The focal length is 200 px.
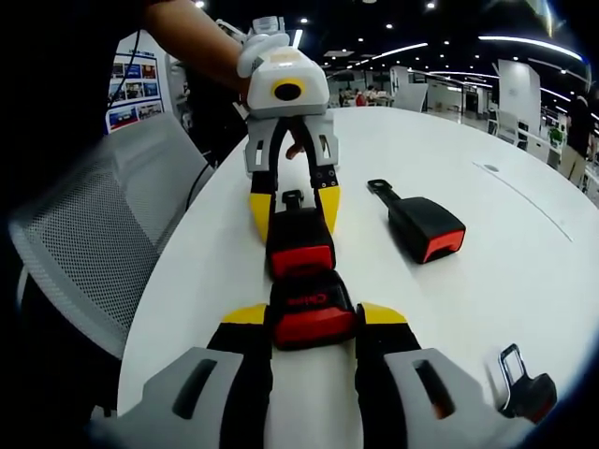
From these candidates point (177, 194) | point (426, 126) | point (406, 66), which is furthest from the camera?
point (406, 66)

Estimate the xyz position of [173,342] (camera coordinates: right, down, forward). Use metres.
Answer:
(-0.109, 0.100, 0.111)

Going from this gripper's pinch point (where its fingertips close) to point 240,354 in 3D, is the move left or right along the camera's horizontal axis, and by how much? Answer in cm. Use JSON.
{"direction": "left", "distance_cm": 3.0}

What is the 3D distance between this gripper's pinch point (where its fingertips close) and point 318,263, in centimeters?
3.6

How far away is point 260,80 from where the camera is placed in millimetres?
133

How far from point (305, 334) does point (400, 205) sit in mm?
149

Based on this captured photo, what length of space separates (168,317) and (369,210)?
243mm

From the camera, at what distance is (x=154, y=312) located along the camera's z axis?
135mm

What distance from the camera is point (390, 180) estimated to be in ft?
0.940

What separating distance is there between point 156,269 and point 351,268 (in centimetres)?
22.2

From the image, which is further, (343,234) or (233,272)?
(343,234)

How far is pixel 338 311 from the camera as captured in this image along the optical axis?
0.100 metres

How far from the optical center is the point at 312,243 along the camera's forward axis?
14.9 centimetres

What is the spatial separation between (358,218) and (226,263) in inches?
5.92

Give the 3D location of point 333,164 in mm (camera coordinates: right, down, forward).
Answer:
(27, -56, 191)

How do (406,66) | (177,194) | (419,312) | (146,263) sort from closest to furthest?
(419,312) → (146,263) → (177,194) → (406,66)

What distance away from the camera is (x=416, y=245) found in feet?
0.485

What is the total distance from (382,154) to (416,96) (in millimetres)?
1404

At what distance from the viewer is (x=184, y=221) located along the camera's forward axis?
0.883 ft

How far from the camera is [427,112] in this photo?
189.96 inches

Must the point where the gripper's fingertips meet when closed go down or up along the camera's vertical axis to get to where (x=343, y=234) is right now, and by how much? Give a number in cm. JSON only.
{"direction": "up", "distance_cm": 4.8}

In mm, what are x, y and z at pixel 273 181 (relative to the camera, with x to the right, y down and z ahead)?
(-32, -39, 191)

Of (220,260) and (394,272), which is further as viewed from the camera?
(220,260)

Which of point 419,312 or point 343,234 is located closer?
point 419,312

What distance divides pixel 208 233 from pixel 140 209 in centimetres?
19.2

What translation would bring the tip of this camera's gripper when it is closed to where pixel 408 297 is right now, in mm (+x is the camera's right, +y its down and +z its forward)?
(73, -3, 2)

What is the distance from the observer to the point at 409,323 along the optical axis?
0.111 meters
